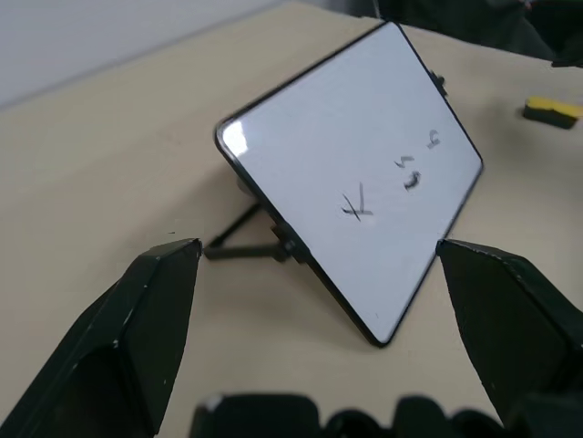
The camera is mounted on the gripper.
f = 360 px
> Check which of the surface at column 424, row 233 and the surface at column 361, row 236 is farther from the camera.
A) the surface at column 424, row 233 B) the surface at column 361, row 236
A)
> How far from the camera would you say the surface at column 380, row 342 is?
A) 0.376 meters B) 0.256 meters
B)
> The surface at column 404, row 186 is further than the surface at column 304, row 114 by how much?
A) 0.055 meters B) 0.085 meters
A)
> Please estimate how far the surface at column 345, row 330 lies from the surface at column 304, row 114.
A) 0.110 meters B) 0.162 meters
B)
